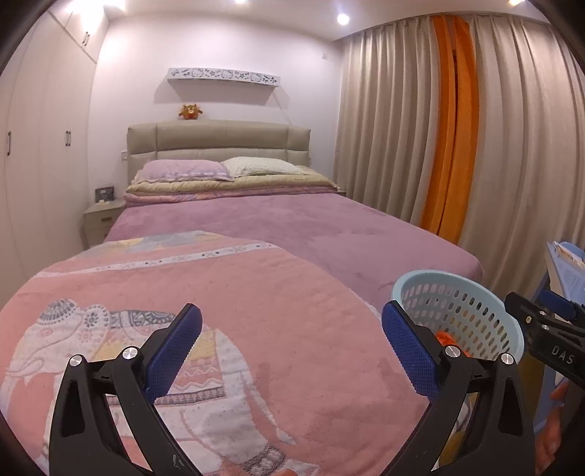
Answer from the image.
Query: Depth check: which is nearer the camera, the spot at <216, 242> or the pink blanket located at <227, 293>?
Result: The pink blanket located at <227, 293>
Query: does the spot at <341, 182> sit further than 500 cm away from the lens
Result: No
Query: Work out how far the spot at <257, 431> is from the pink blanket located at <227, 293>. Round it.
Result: 17 cm
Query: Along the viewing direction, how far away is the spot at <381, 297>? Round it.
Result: 59 cm
